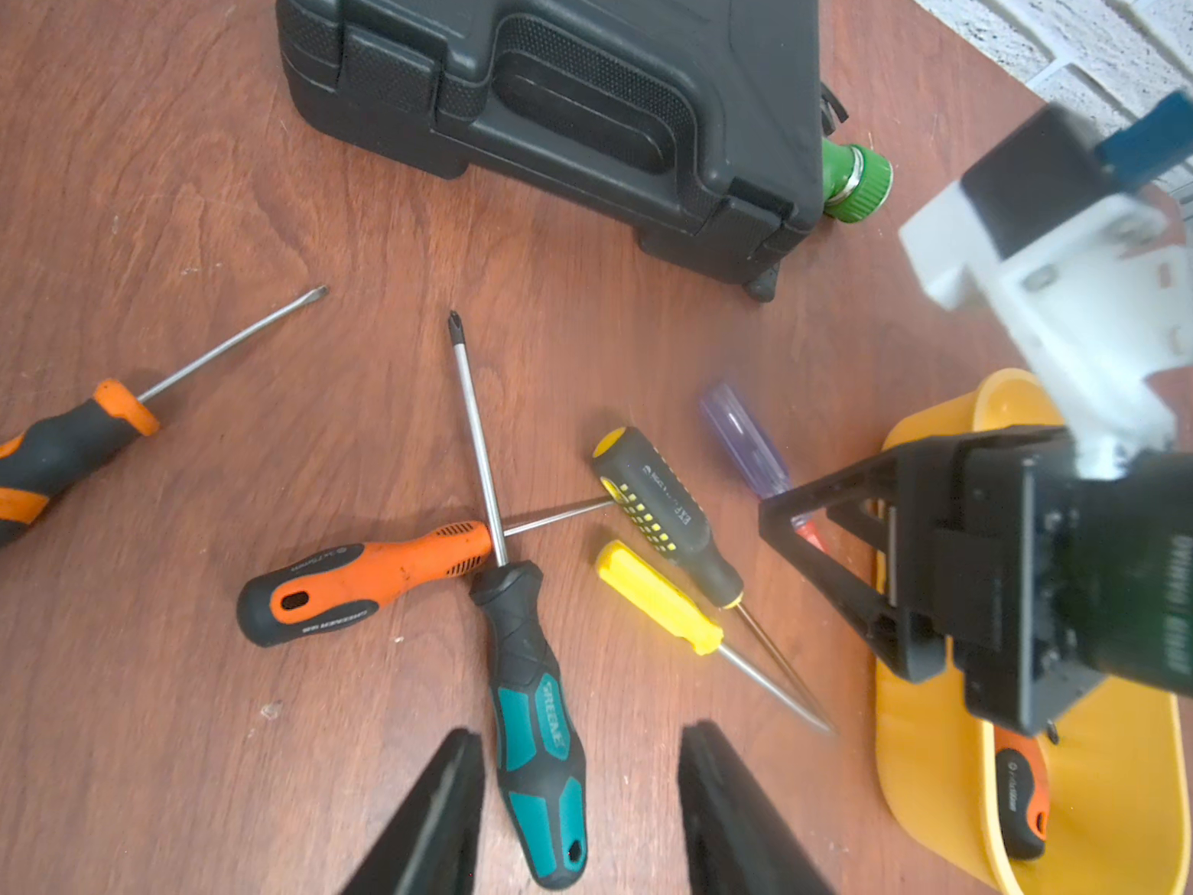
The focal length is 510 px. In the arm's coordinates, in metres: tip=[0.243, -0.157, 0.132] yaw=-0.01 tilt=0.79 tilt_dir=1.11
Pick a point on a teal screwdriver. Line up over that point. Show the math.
Teal screwdriver: at (527, 659)
Spot straight below the gripper: (462, 653)
Gap right in the picture ≈ 0.019 m
Gap up in the picture ≈ 0.000 m
Picture right, in the arm's axes = (cos(yaw), sin(yaw)) = (cos(-0.01), sin(-0.01)) = (1.000, -0.010)
Picture up, in the arm's axes = (-sin(yaw), cos(yaw)) = (0.010, 1.000)
Move = gap right · picture right + gap up · picture up = 0.019 · (1.000, -0.010) + 0.000 · (0.010, 1.000) = (0.019, 0.000) m
Target = tip + move = (0.243, -0.157) + (0.019, 0.000) = (0.262, -0.157) m
Distance to move = √(0.019² + 0.000²) = 0.019 m
Lined up before the move (within 0.02 m)? 0.019 < 0.02, so yes
